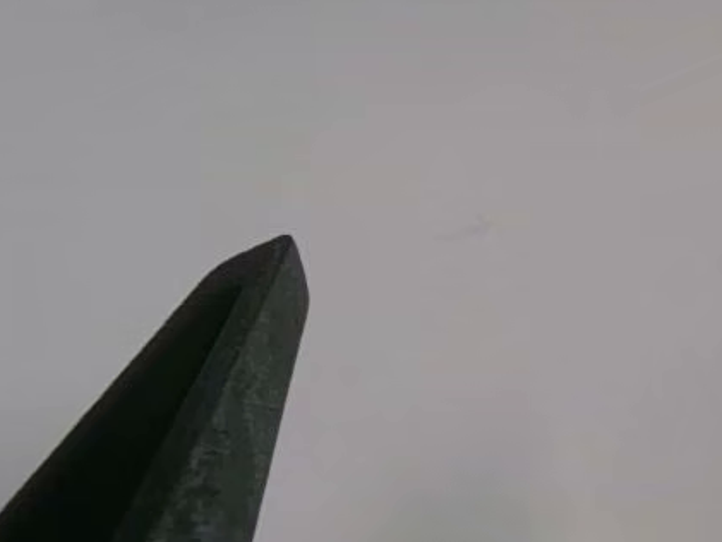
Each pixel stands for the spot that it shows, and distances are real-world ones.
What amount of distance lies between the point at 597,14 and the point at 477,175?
72mm

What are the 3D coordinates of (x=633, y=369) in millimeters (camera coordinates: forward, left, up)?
(303, -76, -28)

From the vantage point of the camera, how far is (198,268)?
35.0 centimetres

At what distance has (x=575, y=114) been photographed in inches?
13.65

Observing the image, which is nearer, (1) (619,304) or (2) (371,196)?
(1) (619,304)

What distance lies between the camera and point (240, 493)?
10.6cm

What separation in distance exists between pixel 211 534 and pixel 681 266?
0.793ft

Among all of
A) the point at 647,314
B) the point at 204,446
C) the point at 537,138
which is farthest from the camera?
the point at 537,138

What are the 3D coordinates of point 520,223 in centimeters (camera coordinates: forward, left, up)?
(33.3, -4.8, 1.4)

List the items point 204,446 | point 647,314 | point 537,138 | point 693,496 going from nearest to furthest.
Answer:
point 204,446, point 693,496, point 647,314, point 537,138

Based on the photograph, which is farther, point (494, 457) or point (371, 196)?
point (371, 196)

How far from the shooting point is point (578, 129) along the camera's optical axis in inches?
13.53

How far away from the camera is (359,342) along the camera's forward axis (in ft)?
1.071

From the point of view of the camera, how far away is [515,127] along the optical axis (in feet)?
1.146

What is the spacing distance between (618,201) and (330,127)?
0.095m

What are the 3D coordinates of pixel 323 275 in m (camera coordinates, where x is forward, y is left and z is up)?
(0.340, 0.009, -0.001)

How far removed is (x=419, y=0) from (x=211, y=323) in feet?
0.946

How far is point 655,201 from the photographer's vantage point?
0.326m

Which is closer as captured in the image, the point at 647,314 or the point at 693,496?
the point at 693,496

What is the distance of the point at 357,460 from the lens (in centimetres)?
30.9

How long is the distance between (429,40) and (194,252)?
10.2 cm

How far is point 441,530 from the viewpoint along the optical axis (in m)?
0.294

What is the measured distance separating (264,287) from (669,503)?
0.652ft
